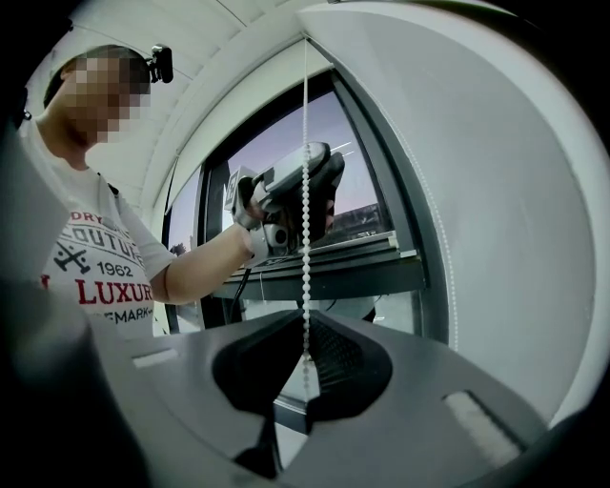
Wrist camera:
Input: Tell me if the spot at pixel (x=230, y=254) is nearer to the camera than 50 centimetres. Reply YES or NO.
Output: YES
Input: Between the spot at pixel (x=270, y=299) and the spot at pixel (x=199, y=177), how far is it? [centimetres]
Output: About 82.9 centimetres.
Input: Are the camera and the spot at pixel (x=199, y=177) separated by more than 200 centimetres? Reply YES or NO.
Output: NO
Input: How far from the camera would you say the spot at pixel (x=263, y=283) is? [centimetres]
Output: Maybe 43.4 centimetres.
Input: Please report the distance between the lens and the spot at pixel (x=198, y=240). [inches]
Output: 24.8 inches, roughly.
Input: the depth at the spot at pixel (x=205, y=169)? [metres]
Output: Estimated at 0.700 metres.
